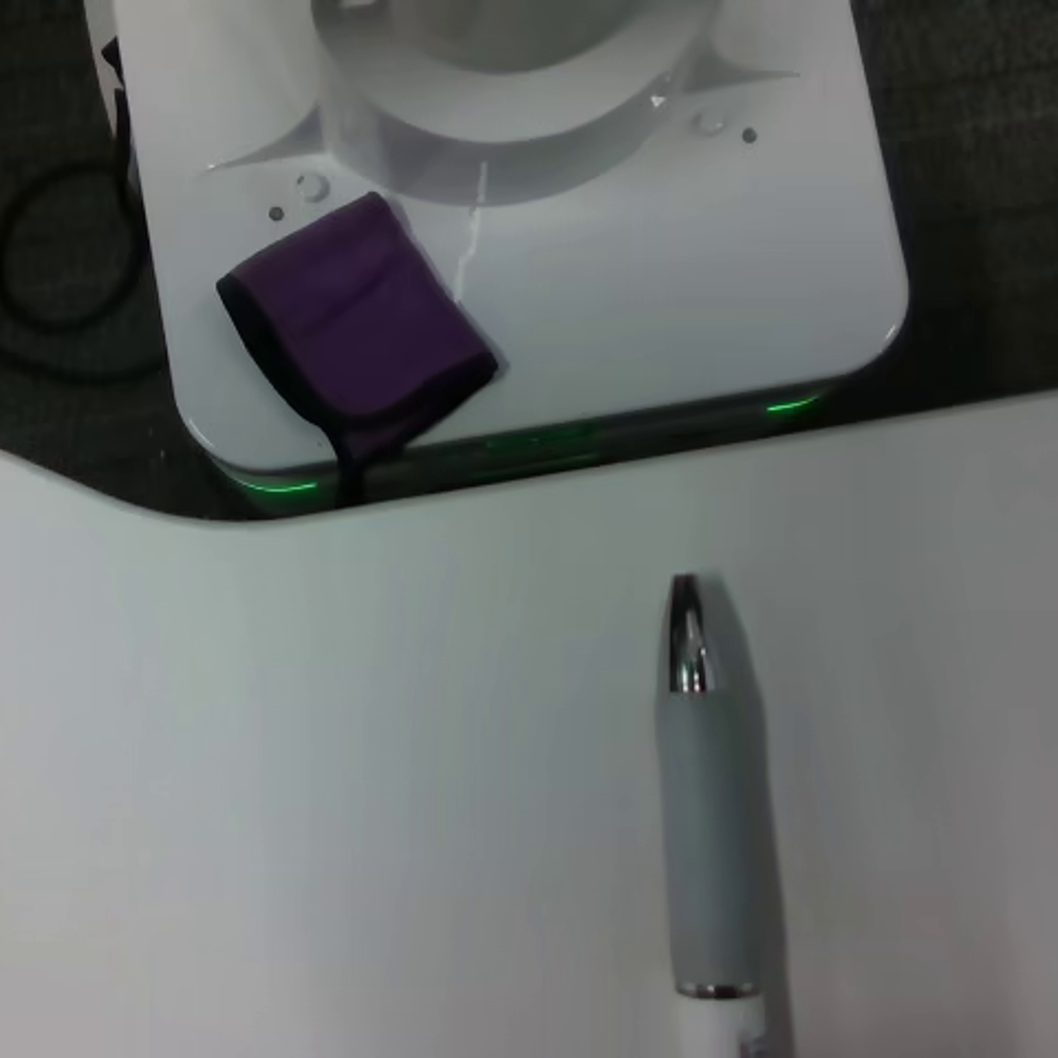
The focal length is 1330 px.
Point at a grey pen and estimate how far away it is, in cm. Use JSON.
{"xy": [710, 829], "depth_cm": 18.1}
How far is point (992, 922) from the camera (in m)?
0.187
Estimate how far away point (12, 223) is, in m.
1.004
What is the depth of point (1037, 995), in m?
0.186
